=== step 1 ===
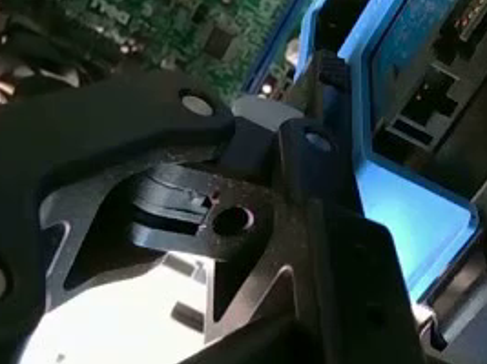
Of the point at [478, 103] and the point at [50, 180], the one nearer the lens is the point at [50, 180].
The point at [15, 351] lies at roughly seven centimetres from the camera.
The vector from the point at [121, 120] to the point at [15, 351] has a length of four centimetres.
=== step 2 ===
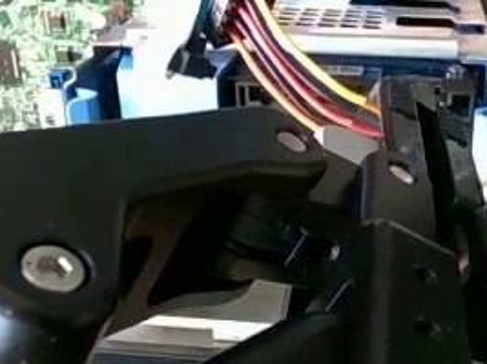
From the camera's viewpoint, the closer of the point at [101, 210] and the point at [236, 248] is the point at [101, 210].
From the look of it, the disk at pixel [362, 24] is twenty-one centimetres from the camera.
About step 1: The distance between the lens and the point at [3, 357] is seven centimetres.
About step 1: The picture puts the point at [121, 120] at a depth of ten centimetres.
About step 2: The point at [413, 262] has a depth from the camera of nine centimetres.
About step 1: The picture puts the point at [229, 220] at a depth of twelve centimetres.
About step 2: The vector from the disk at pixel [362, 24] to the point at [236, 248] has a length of twelve centimetres.
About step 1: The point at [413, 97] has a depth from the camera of fourteen centimetres.
